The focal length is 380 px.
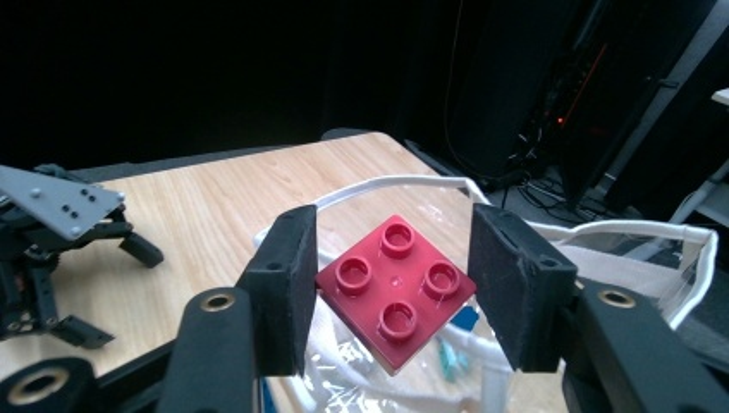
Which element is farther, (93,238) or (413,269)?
(93,238)

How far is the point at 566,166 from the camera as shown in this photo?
1.91 m

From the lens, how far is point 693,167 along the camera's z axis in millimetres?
1647

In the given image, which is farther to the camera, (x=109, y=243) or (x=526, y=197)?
(x=526, y=197)

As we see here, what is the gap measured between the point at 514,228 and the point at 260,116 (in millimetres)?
1457

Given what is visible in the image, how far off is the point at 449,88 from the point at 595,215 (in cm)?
98.9

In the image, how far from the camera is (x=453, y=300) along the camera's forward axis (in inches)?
3.65

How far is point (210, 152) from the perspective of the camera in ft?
4.59

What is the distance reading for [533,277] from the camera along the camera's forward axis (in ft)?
0.23

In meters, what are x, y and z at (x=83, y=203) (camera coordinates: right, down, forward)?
(-0.216, -0.002, 0.285)

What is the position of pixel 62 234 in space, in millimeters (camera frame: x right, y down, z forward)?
(-218, 20, 269)

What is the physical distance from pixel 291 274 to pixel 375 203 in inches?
18.93

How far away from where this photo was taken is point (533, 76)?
4.637ft

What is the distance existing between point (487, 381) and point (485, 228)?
93 mm

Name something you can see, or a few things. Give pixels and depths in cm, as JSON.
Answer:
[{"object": "red four-stud brick", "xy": [396, 289], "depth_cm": 9.4}]

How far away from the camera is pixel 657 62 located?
131.3 centimetres

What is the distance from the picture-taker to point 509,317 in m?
0.08

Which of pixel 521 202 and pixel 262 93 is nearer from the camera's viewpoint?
pixel 262 93
